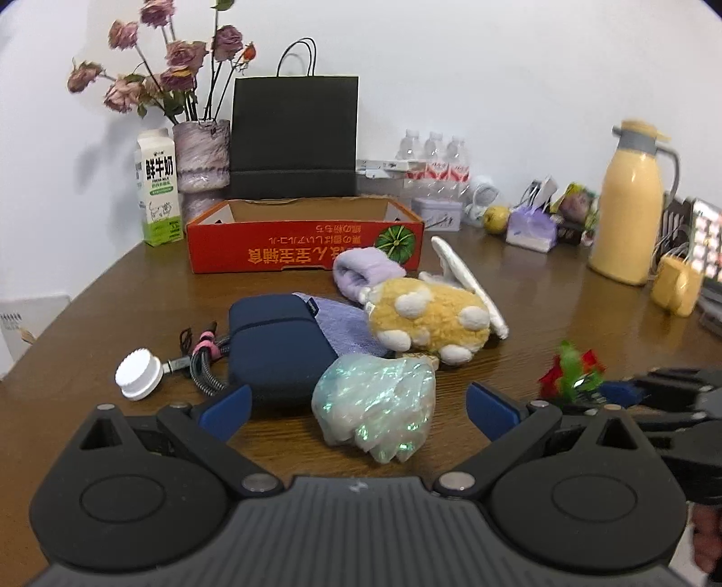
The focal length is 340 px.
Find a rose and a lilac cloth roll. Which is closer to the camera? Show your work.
Rose: at (571, 373), depth ≈ 16.5 cm
Lilac cloth roll: at (366, 271), depth ≈ 34.2 cm
Comparison: 16.5 < 34.2
Answer: rose
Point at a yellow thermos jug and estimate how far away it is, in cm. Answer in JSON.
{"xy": [632, 203], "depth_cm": 43.7}
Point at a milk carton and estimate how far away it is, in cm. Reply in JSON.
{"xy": [158, 194], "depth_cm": 54.0}
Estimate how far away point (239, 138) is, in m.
0.58
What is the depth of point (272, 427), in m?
0.20
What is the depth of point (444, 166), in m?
0.74
